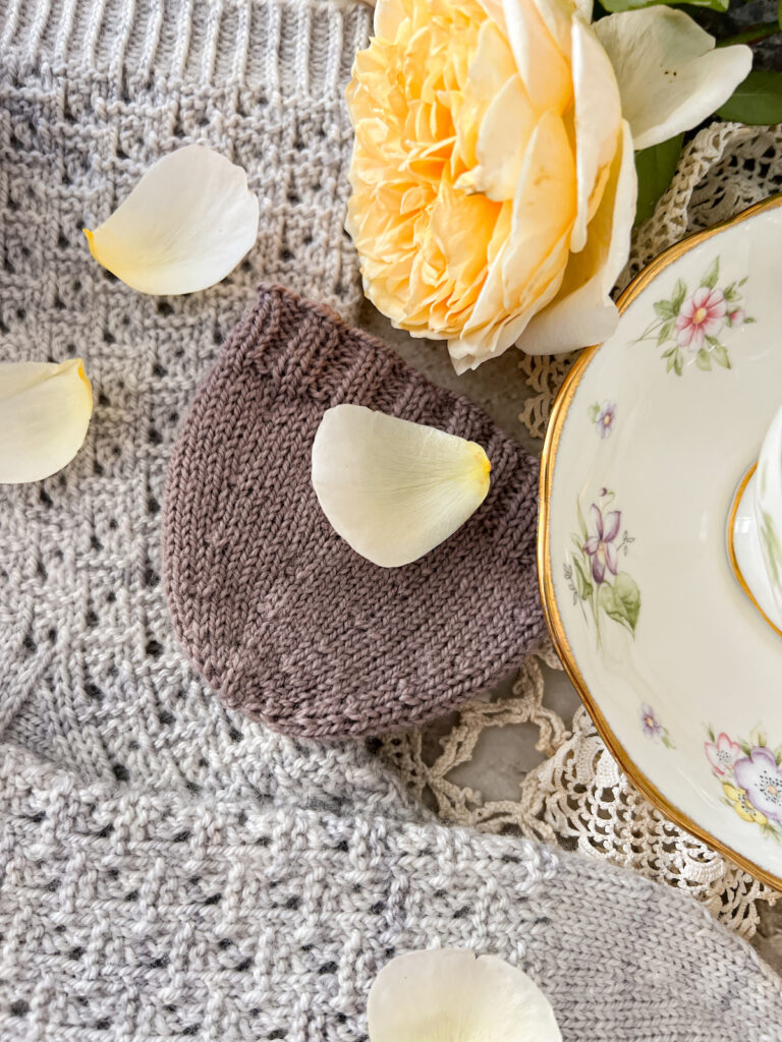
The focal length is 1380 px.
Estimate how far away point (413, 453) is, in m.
0.273
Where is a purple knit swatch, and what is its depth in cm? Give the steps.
Pixel: (303, 571)
Edge pixels: (231, 334), (426, 718)
Apparent span = √((426 − 231)² + (718 − 334)²) = 431 px
Actual span ≈ 8.8 cm
Depth = focal length × actual span ÷ apparent span = 1380 × 8.8 ÷ 431 = 28.2 cm
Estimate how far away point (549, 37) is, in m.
0.231
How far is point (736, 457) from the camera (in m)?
0.265
